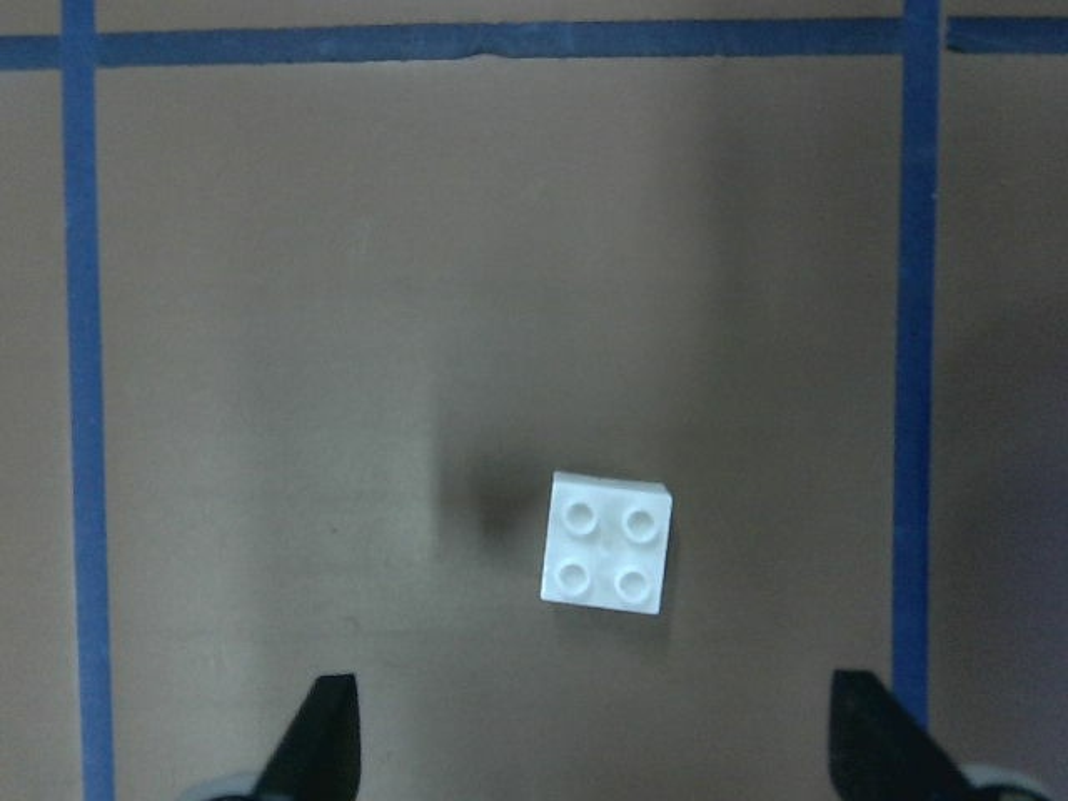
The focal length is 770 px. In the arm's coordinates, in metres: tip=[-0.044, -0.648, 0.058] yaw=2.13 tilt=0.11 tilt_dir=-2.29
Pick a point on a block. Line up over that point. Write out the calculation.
Block: pixel (606, 541)
Going straight down, the gripper lands at: (590, 602)
Error right in the image ≈ 0.004 m
Error up in the image ≈ 0.021 m
Image right, in the arm's axes = (cos(yaw), sin(yaw)) = (cos(2.13), sin(2.13)) = (-0.531, 0.848)
Image up, in the arm's axes = (-sin(yaw), cos(yaw)) = (-0.848, -0.531)
Move = error right × image right + error up × image up = 0.004 × (-0.531, 0.848) + 0.021 × (-0.848, -0.531) = (-0.020, -0.008) m
Target = tip + move = (-0.044, -0.648) + (-0.020, -0.008) = (-0.064, -0.656) m
Distance to move = √((-0.020)² + (-0.008)²) = 0.022 m
Lined up to begin with (within 0.02 m)? 0.022 ≥ 0.02, so no
